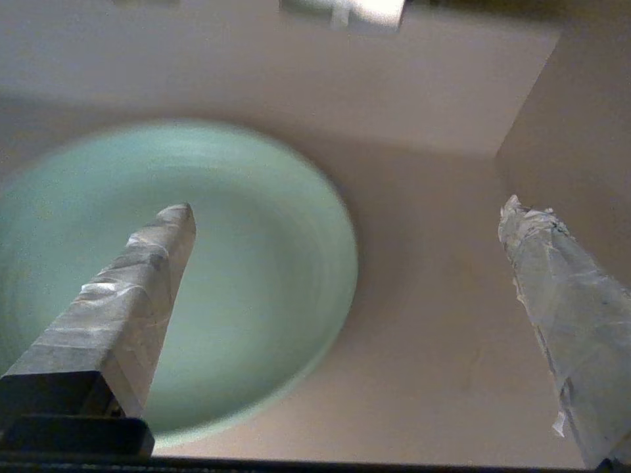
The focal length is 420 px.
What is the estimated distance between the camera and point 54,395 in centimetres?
6.6

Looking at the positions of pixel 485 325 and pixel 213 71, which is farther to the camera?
pixel 213 71

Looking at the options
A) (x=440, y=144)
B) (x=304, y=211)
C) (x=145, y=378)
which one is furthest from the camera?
(x=440, y=144)

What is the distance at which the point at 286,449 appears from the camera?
0.615ft

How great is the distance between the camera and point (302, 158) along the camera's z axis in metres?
0.29

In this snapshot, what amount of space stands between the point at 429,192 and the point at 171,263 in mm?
236

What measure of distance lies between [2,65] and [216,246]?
236mm

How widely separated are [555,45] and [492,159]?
0.09 metres

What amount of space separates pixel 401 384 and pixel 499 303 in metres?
0.08

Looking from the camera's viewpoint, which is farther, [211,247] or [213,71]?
[213,71]

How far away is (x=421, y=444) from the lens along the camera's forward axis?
7.59 inches

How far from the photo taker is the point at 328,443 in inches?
7.50

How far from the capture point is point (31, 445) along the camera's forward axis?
57mm

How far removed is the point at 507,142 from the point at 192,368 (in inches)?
10.47

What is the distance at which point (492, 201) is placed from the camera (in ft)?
0.99

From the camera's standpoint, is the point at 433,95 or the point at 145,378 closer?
the point at 145,378

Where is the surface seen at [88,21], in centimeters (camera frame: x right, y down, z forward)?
(-15.8, -15.0, 29.5)

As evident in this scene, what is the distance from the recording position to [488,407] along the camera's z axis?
20.6cm

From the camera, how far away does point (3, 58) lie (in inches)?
12.53

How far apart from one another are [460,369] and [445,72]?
0.656 ft

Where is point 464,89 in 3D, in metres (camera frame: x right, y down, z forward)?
(0.107, -0.105, 0.302)

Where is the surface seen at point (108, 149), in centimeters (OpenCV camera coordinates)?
(-13.4, -5.7, 27.6)

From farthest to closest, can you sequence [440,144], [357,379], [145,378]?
[440,144] → [357,379] → [145,378]
